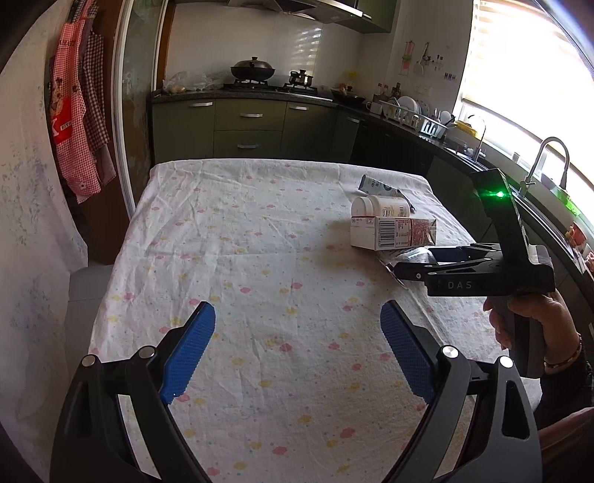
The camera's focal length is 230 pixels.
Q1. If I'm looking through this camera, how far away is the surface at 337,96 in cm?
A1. About 155.2 cm.

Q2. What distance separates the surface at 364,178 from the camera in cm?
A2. About 39.3 cm.

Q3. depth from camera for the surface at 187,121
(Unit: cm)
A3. About 114.1 cm.

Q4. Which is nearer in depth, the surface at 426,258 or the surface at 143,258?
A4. The surface at 143,258.

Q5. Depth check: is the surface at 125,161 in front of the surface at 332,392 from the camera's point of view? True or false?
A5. False.

